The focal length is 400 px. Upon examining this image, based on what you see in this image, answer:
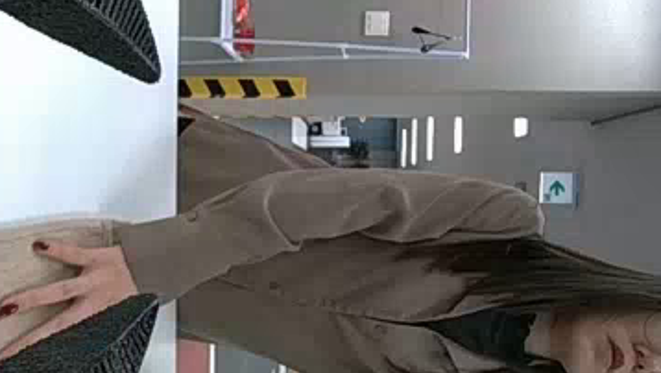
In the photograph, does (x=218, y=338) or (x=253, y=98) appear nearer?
(x=218, y=338)

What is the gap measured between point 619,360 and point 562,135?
314.0cm

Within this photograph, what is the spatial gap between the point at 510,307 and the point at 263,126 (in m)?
4.34

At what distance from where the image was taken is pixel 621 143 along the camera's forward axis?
2473mm

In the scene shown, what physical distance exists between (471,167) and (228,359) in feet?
13.42

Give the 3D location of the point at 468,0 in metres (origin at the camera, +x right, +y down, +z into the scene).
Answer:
(0.620, -0.838, 1.807)

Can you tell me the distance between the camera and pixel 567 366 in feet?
1.77

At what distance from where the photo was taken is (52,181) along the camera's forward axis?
14.16 inches

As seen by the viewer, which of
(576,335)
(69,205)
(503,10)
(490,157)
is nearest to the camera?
(69,205)

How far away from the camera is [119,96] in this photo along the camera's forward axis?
459mm

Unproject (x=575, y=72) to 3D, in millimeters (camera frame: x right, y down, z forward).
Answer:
(1208, -562, 1987)

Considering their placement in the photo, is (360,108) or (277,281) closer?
(277,281)

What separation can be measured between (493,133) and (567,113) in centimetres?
240.9

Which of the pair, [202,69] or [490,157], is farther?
[490,157]

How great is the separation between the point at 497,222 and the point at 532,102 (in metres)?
2.00

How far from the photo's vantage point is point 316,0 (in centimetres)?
208.1

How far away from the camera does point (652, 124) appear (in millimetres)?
2224

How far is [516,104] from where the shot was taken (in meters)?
2.31

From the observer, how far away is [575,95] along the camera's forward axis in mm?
2057

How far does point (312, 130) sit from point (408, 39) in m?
7.48

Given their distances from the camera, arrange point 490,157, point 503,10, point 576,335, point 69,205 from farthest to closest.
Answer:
point 490,157, point 503,10, point 576,335, point 69,205

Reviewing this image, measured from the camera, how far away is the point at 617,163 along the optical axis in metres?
2.51

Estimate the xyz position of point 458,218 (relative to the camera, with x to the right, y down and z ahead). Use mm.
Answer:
(167, 42, 524)
